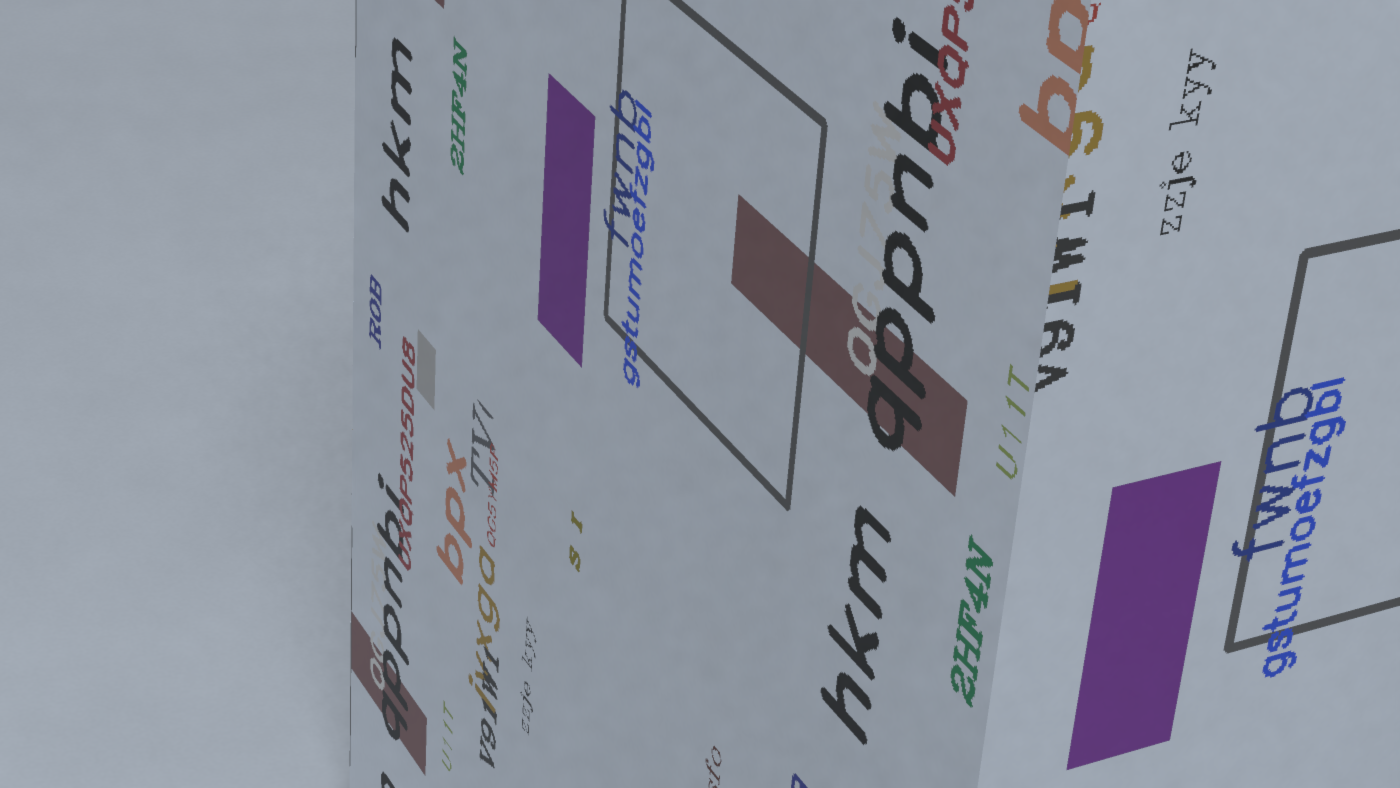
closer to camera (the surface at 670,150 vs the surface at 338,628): The surface at 670,150.
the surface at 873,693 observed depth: 29.2 centimeters.
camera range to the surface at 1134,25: 24.0 centimeters.
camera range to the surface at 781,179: 28.9 centimeters.
